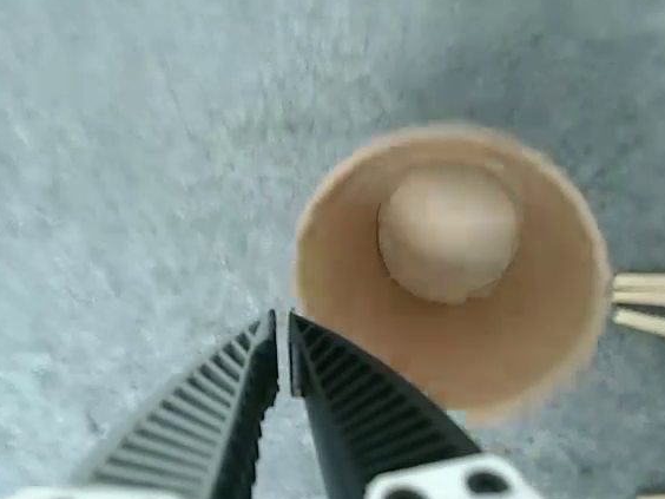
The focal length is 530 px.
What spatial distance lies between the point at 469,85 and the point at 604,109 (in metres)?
0.05

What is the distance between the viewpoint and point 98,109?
0.688 ft

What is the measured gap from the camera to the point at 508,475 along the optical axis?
0.254 ft

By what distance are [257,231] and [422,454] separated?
0.14 metres

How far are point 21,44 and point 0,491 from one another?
0.640 feet

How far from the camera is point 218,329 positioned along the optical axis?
0.22 m

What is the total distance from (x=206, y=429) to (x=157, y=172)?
0.14 m

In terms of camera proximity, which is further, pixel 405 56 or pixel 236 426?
pixel 405 56

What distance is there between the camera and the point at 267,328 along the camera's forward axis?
12.3cm

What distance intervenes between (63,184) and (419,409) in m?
0.18

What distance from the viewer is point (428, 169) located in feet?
0.64

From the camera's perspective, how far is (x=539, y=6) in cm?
19.1

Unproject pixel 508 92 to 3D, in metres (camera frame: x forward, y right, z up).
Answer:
(0.195, 0.064, 0.057)

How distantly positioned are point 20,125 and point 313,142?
0.12 m

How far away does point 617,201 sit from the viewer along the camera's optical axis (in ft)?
0.64

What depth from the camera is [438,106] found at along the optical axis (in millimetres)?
197

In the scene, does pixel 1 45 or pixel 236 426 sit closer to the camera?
pixel 236 426

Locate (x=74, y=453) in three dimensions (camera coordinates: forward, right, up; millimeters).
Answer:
(233, -111, -88)

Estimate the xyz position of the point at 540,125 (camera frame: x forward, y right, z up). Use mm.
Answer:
(195, 75, 45)

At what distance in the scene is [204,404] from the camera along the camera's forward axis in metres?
0.10

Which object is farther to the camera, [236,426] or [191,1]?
[191,1]
